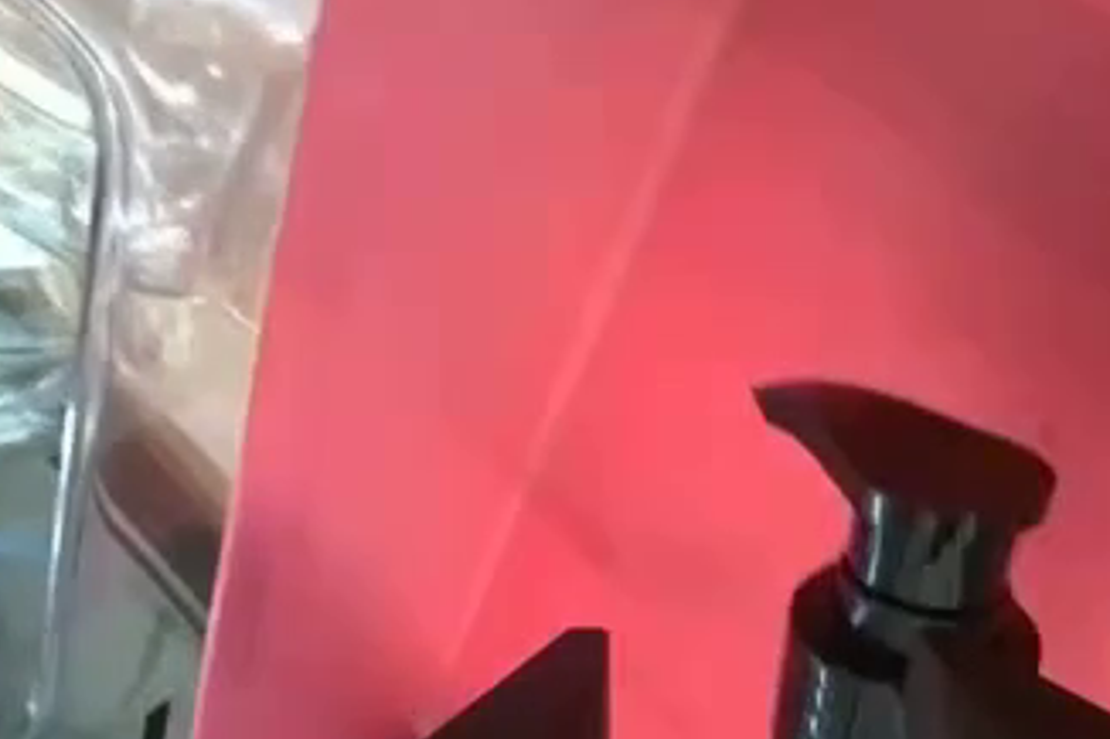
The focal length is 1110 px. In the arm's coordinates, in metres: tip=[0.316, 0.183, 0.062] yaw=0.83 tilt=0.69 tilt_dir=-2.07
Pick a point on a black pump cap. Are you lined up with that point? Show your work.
Black pump cap: at (907, 519)
Where the gripper would land if lowered straight down: (831, 629)
Offset right in the image ~ 0.006 m
Offset up in the image ~ 0.013 m
Image right, in the arm's axes = (cos(yaw), sin(yaw)) = (cos(0.83), sin(0.83)) = (0.675, 0.738)
Image up, in the arm's axes = (-sin(yaw), cos(yaw)) = (-0.738, 0.675)
Move = offset right * image right + offset up * image up = 0.006 * (0.675, 0.738) + 0.013 * (-0.738, 0.675) = (-0.006, 0.013) m
New position = tip + move = (0.316, 0.183) + (-0.006, 0.013) = (0.310, 0.196) m
Distance to move = sqrt((-0.006)**2 + 0.013**2) = 0.014 m
Lined up (within 0.02 m)? 0.014 < 0.02, so yes
